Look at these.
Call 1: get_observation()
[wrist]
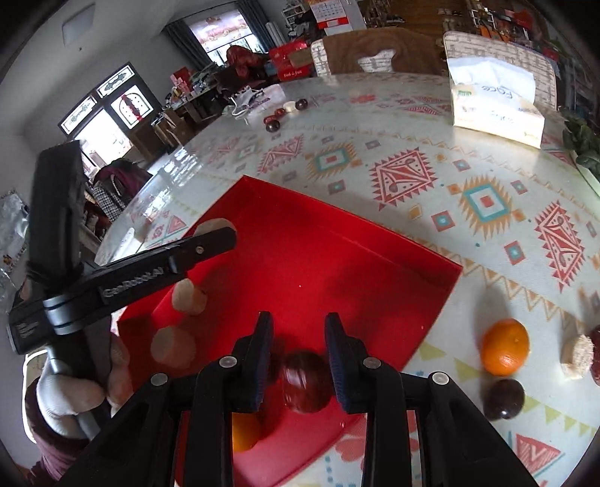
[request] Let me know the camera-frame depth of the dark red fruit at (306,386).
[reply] 103 mm
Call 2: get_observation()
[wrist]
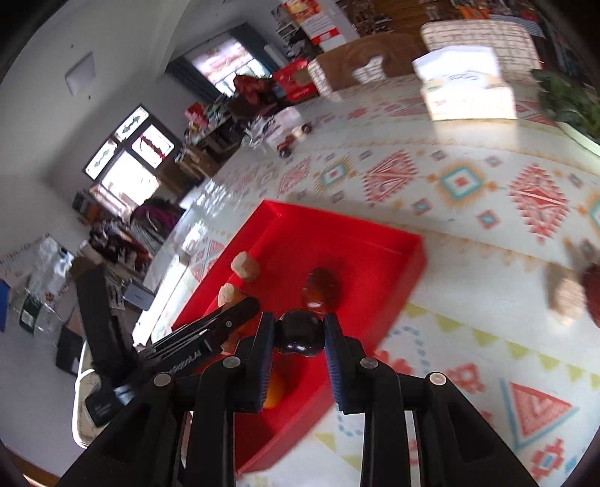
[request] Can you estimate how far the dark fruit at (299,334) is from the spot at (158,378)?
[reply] 66 mm
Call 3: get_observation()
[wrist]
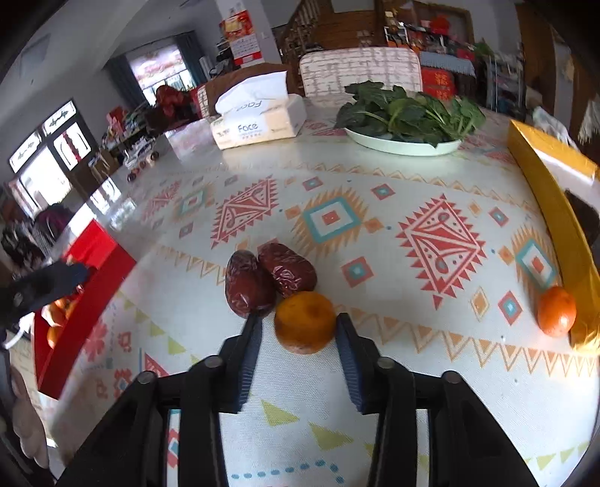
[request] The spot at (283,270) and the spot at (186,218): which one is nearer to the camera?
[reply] the spot at (283,270)
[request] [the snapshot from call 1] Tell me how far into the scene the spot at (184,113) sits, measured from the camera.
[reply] 3318 mm
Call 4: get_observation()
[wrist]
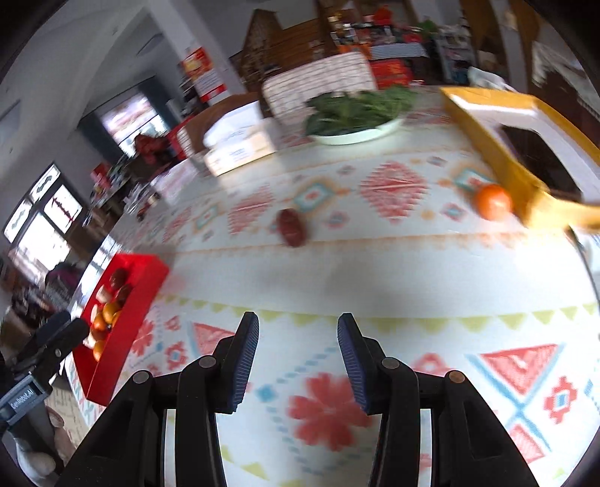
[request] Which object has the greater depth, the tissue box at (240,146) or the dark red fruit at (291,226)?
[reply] the tissue box
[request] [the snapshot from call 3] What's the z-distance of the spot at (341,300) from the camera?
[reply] 139 mm
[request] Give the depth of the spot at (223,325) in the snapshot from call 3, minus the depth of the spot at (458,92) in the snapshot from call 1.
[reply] -25 mm
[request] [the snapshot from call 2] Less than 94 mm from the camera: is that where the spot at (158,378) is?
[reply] yes
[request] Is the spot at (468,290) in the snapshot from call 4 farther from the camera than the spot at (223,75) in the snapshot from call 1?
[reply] no
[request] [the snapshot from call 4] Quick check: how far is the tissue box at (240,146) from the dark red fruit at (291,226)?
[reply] 273 mm
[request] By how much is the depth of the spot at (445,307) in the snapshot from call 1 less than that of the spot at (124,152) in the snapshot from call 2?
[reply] 3396 mm
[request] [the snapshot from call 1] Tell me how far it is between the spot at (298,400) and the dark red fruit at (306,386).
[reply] 9 mm
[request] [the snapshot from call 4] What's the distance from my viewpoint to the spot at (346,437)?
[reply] 103 mm
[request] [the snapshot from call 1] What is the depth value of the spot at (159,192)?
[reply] 461 mm
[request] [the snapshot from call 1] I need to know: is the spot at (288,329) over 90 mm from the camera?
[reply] yes
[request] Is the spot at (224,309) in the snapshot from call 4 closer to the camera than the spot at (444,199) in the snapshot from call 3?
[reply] no
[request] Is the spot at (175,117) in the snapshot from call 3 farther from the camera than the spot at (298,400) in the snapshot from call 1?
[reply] yes
